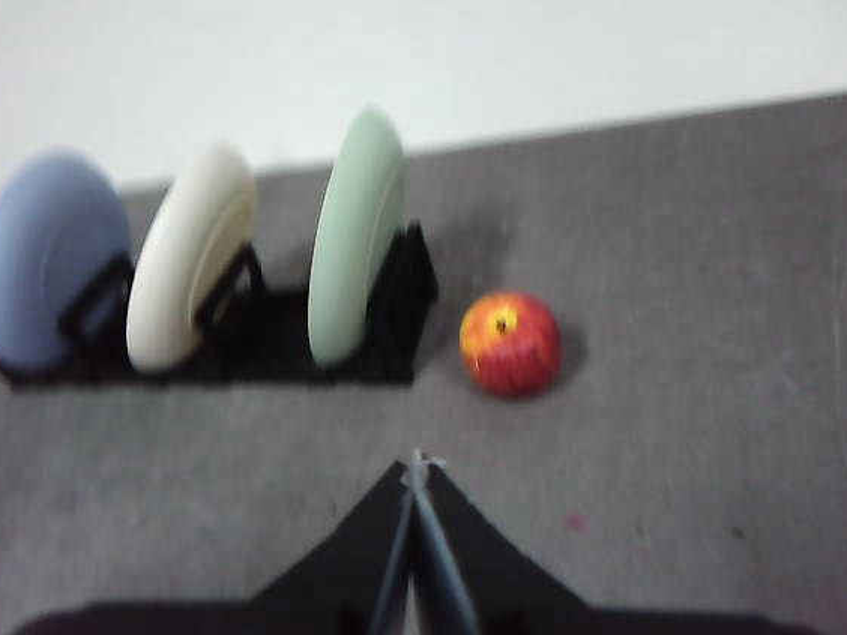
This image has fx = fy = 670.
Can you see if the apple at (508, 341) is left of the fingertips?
no
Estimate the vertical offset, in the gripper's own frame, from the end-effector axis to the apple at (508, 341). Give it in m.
0.089 m down
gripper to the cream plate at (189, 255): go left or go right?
left
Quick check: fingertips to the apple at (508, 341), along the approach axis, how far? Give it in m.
approx. 0.306 m
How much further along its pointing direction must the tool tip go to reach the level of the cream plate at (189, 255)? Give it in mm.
approx. 357 mm
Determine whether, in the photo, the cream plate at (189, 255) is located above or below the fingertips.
above
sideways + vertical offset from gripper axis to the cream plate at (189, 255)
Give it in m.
0.164 m to the left / 0.043 m down
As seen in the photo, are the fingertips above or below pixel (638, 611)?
above
